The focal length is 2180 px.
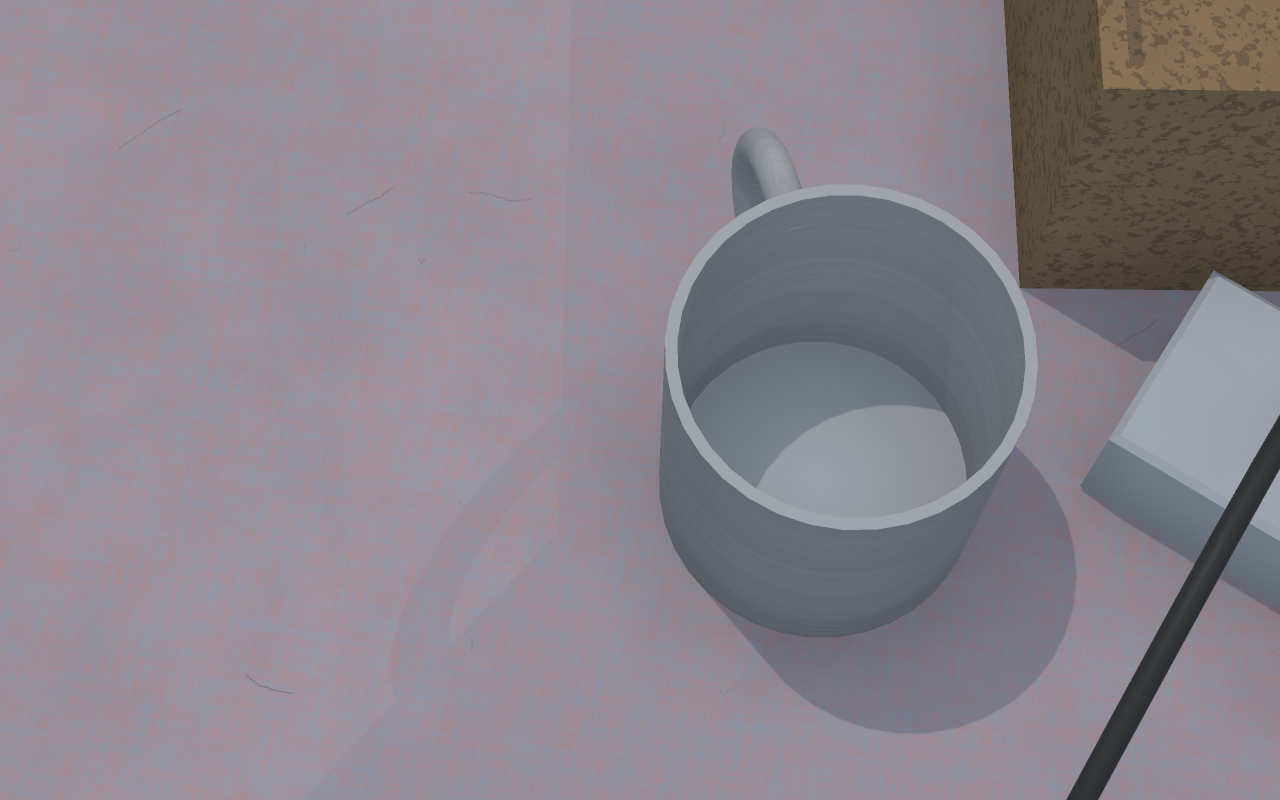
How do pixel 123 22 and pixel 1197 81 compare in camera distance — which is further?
pixel 123 22

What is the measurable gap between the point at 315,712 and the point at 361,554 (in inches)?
1.82

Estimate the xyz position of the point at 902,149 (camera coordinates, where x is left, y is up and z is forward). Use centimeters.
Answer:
(-7.9, 7.5, 65.5)

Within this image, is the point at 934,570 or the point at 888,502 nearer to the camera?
the point at 934,570

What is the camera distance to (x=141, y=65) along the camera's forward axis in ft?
2.178

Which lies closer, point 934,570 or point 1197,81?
point 1197,81

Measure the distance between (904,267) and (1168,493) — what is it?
9.6 centimetres

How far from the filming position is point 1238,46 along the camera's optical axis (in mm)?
665

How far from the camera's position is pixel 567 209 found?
25.50 inches

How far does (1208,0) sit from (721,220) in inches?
6.62

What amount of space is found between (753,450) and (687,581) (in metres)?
0.042

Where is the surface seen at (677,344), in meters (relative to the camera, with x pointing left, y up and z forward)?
(-0.009, 0.013, 0.525)

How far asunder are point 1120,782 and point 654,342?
0.589ft

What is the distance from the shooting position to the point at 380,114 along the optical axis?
658 mm

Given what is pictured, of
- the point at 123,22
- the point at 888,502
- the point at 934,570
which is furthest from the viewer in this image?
the point at 123,22

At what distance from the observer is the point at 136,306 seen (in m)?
0.636

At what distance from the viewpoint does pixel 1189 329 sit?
588 mm

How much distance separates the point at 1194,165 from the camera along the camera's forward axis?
56.5 centimetres

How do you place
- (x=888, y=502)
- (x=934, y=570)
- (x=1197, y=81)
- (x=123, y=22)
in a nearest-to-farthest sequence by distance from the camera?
(x=1197, y=81) → (x=934, y=570) → (x=888, y=502) → (x=123, y=22)

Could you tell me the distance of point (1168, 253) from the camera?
2.020 ft

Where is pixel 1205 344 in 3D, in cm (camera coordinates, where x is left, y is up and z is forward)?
(-15.3, 1.5, 58.7)

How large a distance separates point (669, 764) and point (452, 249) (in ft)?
0.543

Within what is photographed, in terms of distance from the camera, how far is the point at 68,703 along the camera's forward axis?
0.594 m
